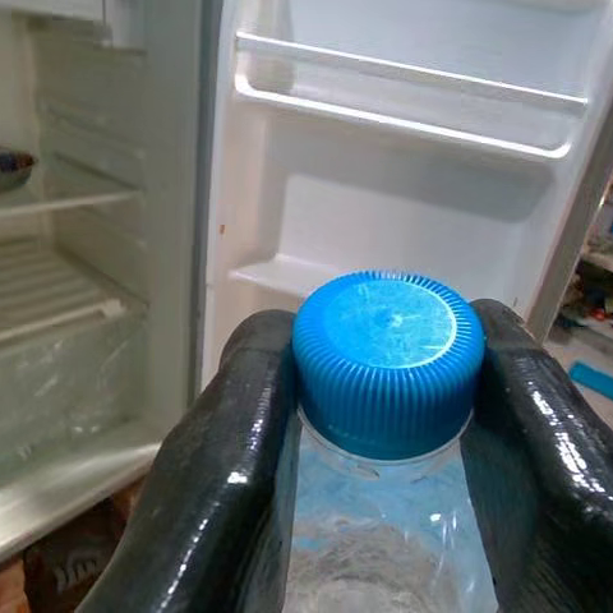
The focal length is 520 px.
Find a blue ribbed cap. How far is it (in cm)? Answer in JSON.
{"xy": [387, 344], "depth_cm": 7.7}
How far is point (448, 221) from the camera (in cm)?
55.6
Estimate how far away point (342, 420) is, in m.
0.08
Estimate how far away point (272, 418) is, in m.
0.07
